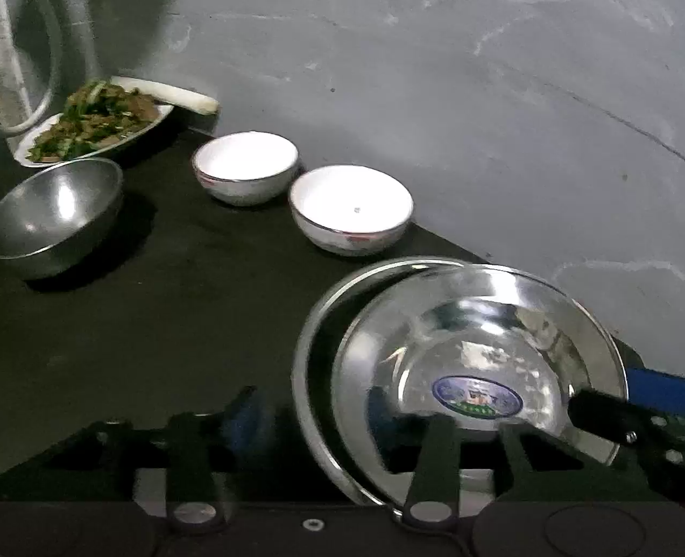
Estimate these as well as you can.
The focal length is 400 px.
Of the two, the surface at (226, 396) and the surface at (170, 106), the one nearest the camera is the surface at (226, 396).
The estimated distance from the surface at (468, 275) to the surface at (170, 106) is 0.376 meters.
Comparing the surface at (309, 60) and the surface at (565, 97), the more distant object is the surface at (309, 60).
